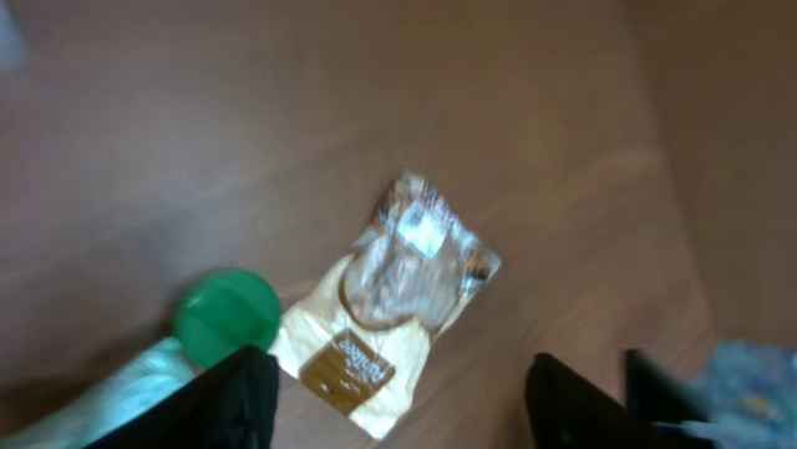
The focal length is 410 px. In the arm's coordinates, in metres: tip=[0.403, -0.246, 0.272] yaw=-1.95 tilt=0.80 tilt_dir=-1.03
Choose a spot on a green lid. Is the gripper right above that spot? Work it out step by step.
Green lid: at (228, 312)
Spot straight below the gripper: (236, 315)
Error right in the image ≈ -0.005 m
Error up in the image ≈ 0.001 m
Image right, in the arm's axes = (cos(yaw), sin(yaw)) = (cos(-1.95), sin(-1.95)) = (-0.370, -0.929)
Image up, in the arm's axes = (-sin(yaw), cos(yaw)) = (0.929, -0.370)
Move = error right × image right + error up × image up = -0.005 × (-0.370, -0.929) + 0.001 × (0.929, -0.370) = (0.003, 0.004) m
New position = tip + move = (0.403, -0.246) + (0.003, 0.004) = (0.406, -0.242) m
Distance to move = √(0.003² + 0.004²) = 0.005 m
Lined up (within 0.02 m)? 0.005 < 0.02, so yes
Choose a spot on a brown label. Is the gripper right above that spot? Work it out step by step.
Brown label: at (346, 373)
Spot straight below the gripper: (236, 315)
Error right in the image ≈ 0.109 m
Error up in the image ≈ -0.059 m
Image right, in the arm's axes = (cos(yaw), sin(yaw)) = (cos(-1.95), sin(-1.95)) = (-0.370, -0.929)
Image up, in the arm's axes = (-sin(yaw), cos(yaw)) = (0.929, -0.370)
Move = error right × image right + error up × image up = 0.109 × (-0.370, -0.929) + (-0.059) × (0.929, -0.370) = (-0.095, -0.079) m
New position = tip + move = (0.403, -0.246) + (-0.095, -0.079) = (0.308, -0.325) m
Distance to move = √((-0.095)² + (-0.079)²) = 0.124 m
Lined up (within 0.02 m)? 0.124 ≥ 0.02, so no
